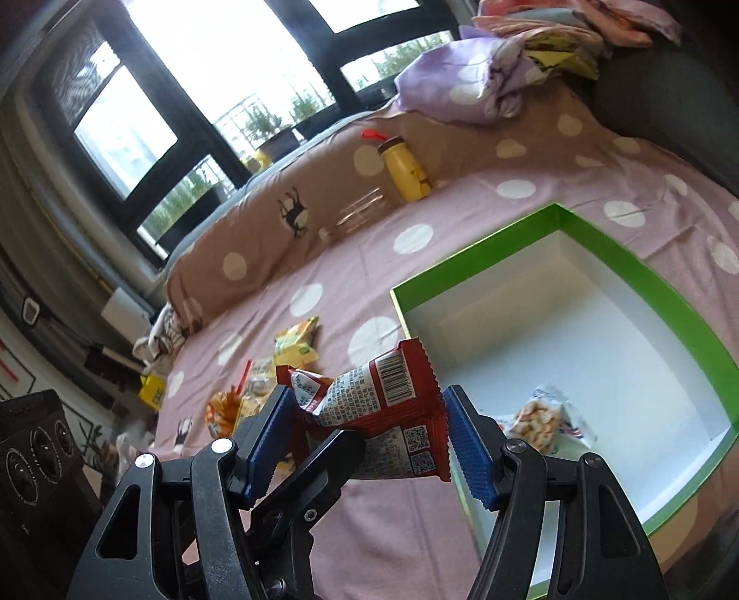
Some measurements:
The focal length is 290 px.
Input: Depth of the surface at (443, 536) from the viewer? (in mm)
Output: 165
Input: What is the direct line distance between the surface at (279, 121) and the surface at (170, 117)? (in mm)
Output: 519
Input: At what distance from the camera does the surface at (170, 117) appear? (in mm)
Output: 785
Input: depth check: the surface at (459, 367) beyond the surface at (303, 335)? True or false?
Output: false
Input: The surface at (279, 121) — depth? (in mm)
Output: 1034
